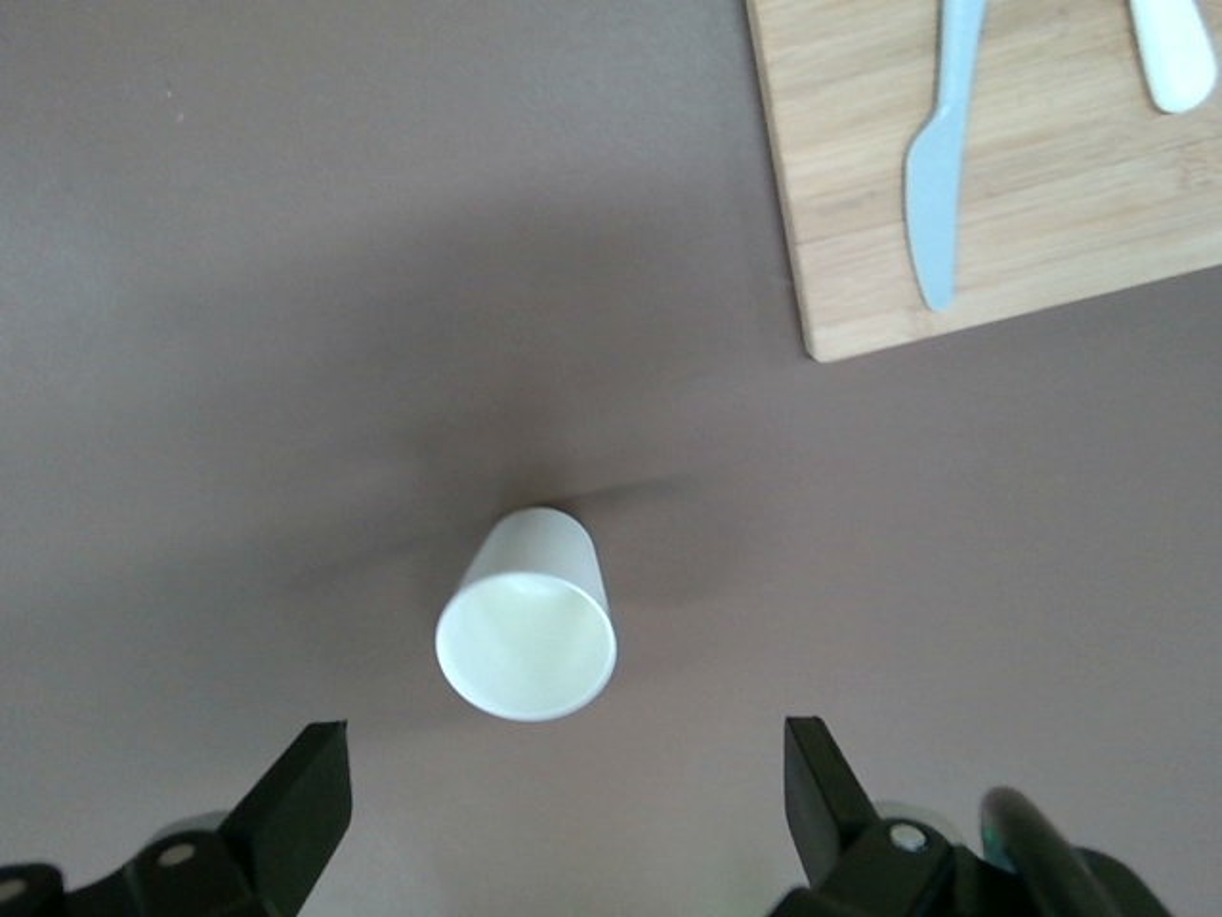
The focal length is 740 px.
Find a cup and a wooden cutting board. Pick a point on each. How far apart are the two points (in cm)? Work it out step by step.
Cup: pixel (524, 629), depth ≈ 37.0 cm
Wooden cutting board: pixel (1093, 190), depth ≈ 31.0 cm
Offset across the image ≈ 31.8 cm
Depth offset = 37.0 - 31.0 = 6.0 cm
Distance = √(offset across the image² + depth offset²) = √(31.8² + 6.0²) = 32.4 cm
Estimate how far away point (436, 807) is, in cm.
45.7
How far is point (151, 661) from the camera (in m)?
0.413
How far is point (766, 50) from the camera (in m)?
0.290
